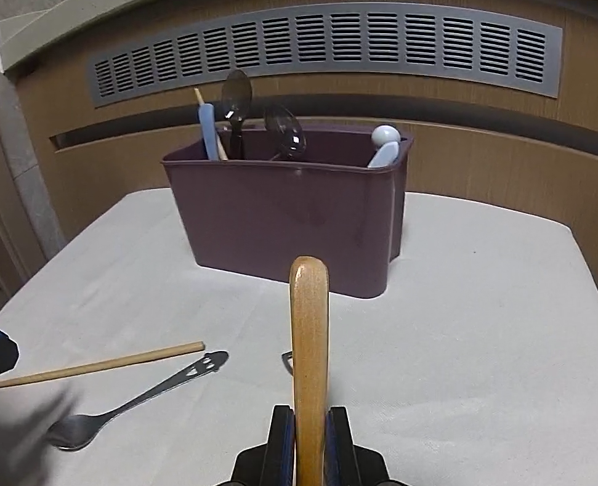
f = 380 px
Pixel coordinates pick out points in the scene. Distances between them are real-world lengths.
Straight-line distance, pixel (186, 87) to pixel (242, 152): 18.2 cm.
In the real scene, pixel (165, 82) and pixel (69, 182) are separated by 29.2 cm, point to point.
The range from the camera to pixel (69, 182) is 58.6 cm.
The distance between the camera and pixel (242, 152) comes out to 33.3 cm.
